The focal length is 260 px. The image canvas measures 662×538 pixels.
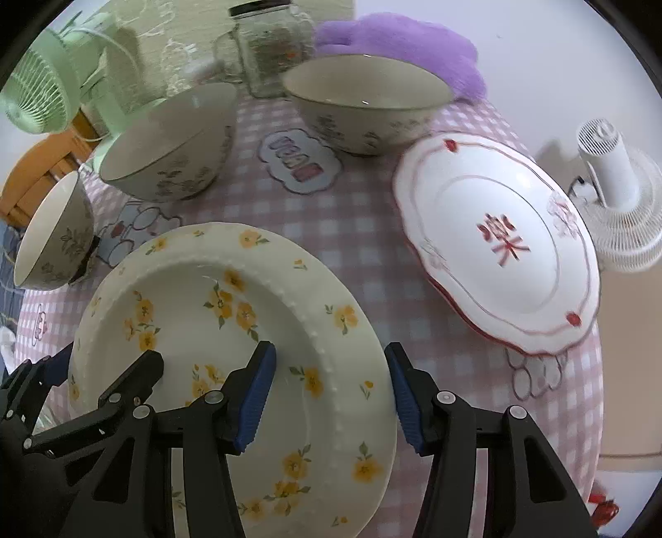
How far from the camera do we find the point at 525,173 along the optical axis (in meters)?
0.15

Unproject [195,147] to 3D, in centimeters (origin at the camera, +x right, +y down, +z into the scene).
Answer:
(-8.2, -8.3, 12.5)

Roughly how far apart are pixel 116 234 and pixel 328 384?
0.800 ft

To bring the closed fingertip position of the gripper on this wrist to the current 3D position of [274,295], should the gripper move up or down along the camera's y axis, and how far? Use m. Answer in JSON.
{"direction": "up", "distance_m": 0.031}

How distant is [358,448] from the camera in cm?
8.4

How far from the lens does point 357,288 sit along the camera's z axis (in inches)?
5.89

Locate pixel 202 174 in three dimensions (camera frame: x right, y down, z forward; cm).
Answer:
(-8.9, -7.7, 15.3)

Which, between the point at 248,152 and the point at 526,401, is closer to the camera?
the point at 526,401

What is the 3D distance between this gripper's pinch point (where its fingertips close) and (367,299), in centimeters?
3.9

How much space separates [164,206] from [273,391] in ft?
0.62

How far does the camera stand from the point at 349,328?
4.12 inches

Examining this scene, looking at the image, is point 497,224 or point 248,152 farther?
point 248,152

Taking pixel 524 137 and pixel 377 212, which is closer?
pixel 377 212

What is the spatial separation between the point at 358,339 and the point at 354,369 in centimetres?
1.2

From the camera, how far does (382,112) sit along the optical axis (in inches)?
4.69

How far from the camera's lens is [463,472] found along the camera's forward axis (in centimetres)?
4.3

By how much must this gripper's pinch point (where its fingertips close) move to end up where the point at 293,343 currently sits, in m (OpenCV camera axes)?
(-0.017, -0.009, -0.016)

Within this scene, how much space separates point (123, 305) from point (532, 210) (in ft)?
1.02

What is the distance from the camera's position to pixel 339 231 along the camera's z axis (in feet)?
0.54

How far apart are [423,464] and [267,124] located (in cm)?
31.5

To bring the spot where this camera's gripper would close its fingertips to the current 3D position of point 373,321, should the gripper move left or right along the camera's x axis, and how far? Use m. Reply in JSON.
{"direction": "right", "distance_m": 0.024}

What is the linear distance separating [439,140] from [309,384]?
7.33 inches

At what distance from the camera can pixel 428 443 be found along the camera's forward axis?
6.1 centimetres

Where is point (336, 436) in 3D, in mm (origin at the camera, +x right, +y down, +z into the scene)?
(3, 60, 88)

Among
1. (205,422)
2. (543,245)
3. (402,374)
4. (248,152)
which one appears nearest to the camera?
(205,422)

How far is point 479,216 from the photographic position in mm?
160

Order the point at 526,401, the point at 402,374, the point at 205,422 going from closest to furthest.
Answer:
the point at 205,422, the point at 402,374, the point at 526,401
